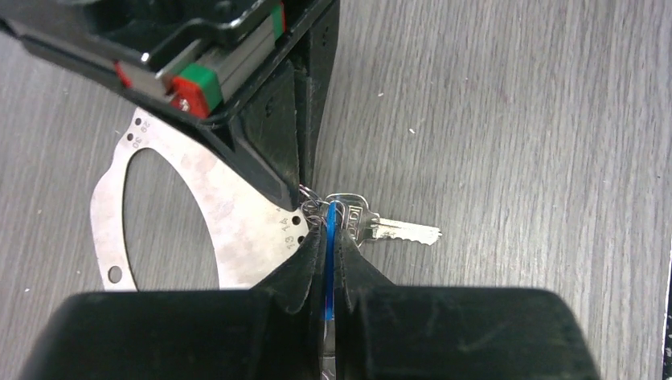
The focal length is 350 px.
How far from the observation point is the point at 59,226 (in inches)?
7.59

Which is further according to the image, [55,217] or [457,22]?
[55,217]

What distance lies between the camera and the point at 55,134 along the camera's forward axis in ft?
0.66

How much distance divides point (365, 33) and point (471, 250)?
0.12 meters

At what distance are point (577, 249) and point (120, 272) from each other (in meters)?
0.22

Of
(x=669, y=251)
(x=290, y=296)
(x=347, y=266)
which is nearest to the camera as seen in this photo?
(x=290, y=296)

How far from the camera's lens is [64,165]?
0.20 m

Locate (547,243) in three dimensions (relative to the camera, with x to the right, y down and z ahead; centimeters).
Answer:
(8.8, 2.2, 14.3)

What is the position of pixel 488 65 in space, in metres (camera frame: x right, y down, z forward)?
(0.069, -0.057, 0.158)

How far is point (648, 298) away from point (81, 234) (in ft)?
0.88

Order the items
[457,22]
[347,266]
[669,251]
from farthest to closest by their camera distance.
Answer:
[457,22]
[669,251]
[347,266]

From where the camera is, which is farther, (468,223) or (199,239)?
(199,239)

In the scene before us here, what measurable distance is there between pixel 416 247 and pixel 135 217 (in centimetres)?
14.7

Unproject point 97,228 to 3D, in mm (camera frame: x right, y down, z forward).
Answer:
(-131, 21, 188)

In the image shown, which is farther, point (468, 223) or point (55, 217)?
point (55, 217)

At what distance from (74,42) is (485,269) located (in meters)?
0.15

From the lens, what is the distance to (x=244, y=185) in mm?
174

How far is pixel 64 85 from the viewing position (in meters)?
0.21

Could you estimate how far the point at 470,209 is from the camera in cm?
15.1

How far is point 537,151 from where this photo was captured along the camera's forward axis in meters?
0.15

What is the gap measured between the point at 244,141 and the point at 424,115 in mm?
103

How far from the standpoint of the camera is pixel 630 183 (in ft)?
0.46

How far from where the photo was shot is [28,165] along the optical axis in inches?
7.99
